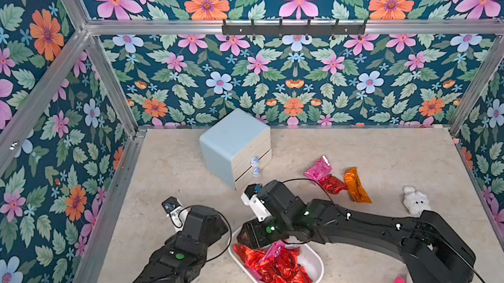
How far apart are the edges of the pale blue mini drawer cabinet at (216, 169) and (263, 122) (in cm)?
20.2
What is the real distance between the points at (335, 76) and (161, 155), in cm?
64.7
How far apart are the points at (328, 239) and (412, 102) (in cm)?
75.1
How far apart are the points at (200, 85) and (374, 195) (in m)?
0.667
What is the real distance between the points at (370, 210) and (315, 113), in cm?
40.7
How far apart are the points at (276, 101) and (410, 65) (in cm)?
45.0
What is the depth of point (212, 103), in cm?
119.1
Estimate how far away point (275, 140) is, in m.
1.198
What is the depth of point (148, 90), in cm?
113.9
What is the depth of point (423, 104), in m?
1.191
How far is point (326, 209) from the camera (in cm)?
66.1
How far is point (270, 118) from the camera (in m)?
1.237
